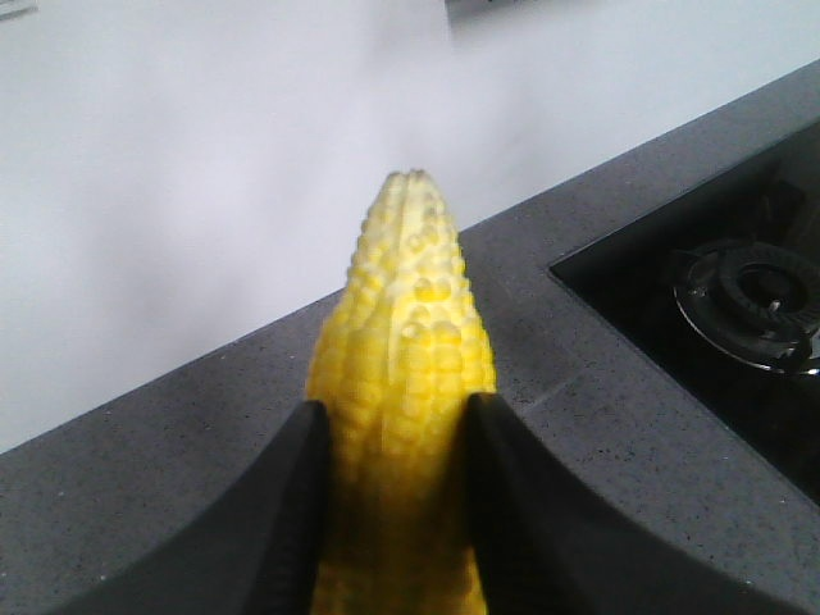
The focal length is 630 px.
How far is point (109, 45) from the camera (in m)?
0.396
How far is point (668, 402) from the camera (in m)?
0.592
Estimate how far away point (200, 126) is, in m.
0.467
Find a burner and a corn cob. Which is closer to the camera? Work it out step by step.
Burner: pixel (747, 295), depth ≈ 63.7 cm
Corn cob: pixel (402, 352), depth ≈ 10.6 cm
Comparison: 10.6 < 63.7
Closer to the camera: corn cob
